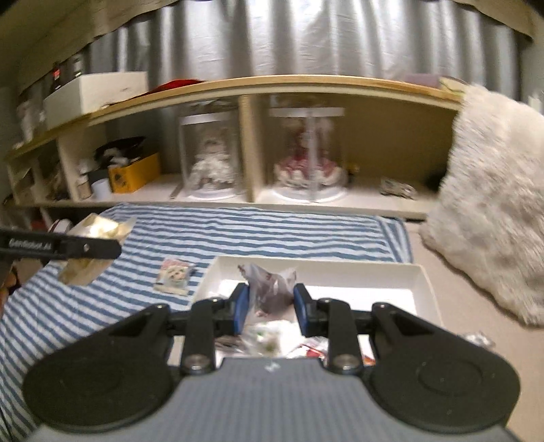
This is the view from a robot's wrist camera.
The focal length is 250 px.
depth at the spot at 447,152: 646 mm
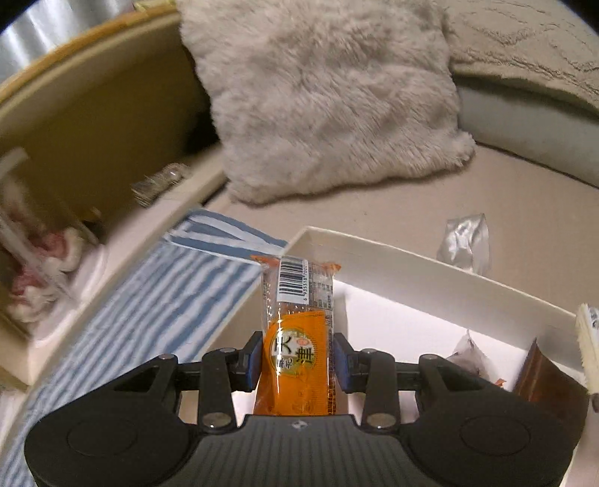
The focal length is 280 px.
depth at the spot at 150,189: 384 mm
